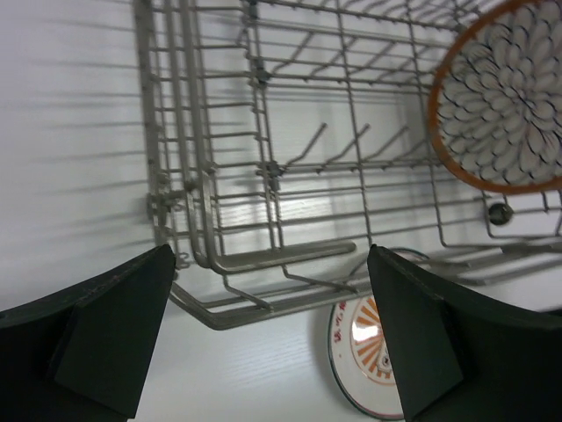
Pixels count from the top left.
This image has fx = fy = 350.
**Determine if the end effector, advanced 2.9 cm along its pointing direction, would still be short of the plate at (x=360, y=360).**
yes

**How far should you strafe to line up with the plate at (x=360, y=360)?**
Should be 96 mm right.

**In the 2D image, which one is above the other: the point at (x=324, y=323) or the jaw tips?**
In the 2D image, the jaw tips are above the point at (x=324, y=323).

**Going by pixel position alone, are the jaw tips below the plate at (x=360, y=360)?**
No.

